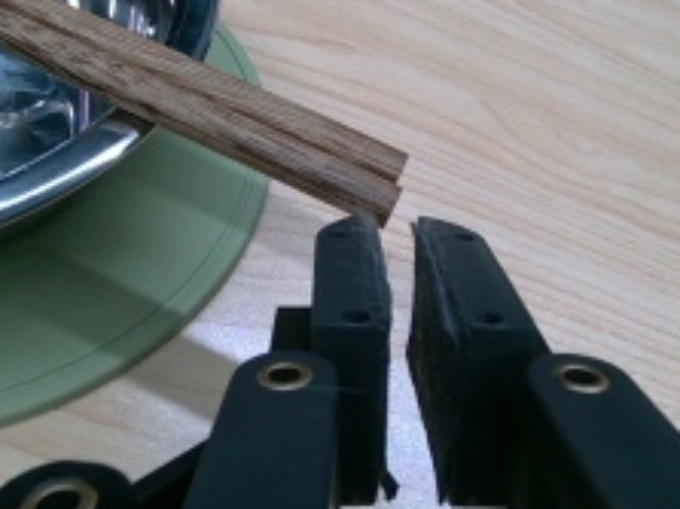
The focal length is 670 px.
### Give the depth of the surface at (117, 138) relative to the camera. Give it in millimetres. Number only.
106

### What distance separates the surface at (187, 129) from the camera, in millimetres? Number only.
94

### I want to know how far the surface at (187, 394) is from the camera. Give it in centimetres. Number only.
14.2

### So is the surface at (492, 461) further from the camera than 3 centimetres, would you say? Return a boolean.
True

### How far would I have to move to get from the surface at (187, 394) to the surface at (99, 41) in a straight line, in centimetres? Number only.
7.7

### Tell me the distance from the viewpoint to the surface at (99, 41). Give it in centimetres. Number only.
9.3

